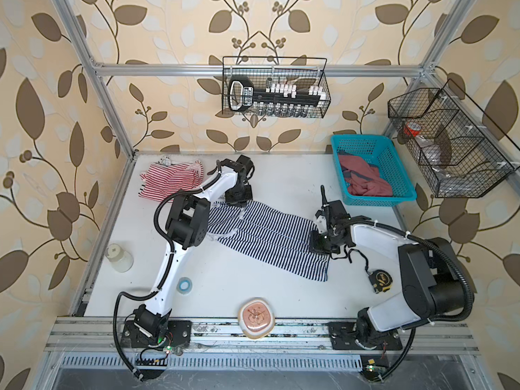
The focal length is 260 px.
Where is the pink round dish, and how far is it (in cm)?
(256, 318), 76.1 cm
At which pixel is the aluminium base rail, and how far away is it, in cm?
(293, 346), 74.6 cm
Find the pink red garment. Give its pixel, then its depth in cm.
(358, 185), 105.8 cm
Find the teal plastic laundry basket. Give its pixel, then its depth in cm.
(373, 172), 113.3 cm
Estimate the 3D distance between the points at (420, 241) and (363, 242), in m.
0.142
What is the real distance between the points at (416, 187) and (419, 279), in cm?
68.8
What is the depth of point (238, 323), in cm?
76.7
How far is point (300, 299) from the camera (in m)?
0.826
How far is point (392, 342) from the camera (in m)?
0.742
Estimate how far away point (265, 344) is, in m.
0.746
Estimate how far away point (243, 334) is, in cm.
75.4
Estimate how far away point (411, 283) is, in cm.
47.5
